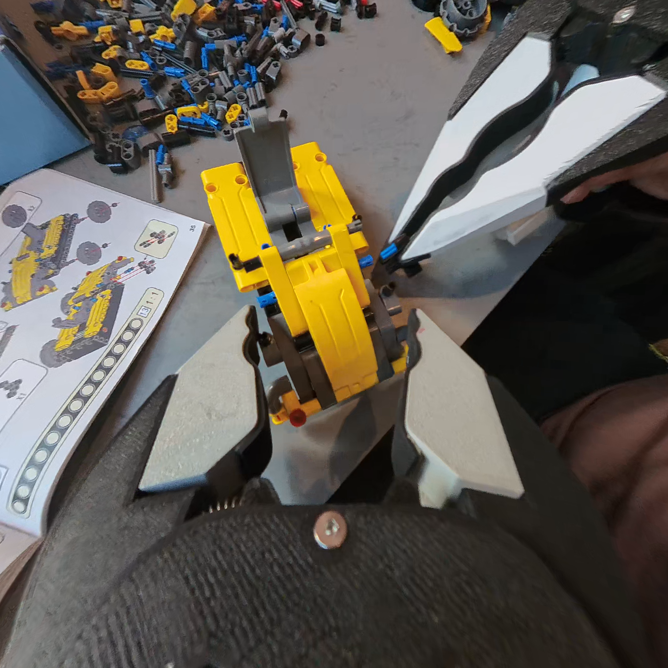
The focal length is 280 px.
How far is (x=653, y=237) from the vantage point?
1.712 feet

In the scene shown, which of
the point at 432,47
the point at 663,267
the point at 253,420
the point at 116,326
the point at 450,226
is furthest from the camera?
the point at 663,267

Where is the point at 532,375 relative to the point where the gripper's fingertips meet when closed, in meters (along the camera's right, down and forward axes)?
(0.189, 0.054, 0.114)

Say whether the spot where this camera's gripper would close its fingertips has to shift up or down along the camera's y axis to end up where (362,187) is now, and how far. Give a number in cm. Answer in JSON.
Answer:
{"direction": "up", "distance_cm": 8.8}

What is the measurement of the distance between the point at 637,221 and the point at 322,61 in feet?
2.211

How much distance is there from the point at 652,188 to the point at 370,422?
0.210 meters

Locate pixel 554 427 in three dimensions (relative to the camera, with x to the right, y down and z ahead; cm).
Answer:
(17.1, 7.2, 21.7)

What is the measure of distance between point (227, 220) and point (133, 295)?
0.241ft

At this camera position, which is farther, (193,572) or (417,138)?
(417,138)

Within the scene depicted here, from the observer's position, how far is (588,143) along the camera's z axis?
10.4cm

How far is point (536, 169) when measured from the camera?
11.3cm

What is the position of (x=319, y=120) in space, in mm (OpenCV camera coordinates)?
(-11, -158, 208)

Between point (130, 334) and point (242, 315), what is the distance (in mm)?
84

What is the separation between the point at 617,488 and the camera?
0.163 meters

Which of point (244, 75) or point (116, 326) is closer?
point (116, 326)

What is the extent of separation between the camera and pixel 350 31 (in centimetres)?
23.2

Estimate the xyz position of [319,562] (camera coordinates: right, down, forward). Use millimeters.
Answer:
(-2, 37, 46)

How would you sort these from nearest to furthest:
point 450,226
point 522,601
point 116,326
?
point 522,601, point 450,226, point 116,326

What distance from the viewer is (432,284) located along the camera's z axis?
18.2 cm

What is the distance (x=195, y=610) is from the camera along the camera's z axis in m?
0.041

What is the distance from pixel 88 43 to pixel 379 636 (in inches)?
13.98

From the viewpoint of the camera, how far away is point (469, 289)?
0.183m

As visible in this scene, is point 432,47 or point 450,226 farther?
point 432,47

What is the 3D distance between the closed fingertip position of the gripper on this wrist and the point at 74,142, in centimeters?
20.1

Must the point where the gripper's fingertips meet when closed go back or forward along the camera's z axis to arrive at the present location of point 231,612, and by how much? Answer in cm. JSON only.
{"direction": "back", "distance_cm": 11.1}

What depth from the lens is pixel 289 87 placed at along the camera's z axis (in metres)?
0.214
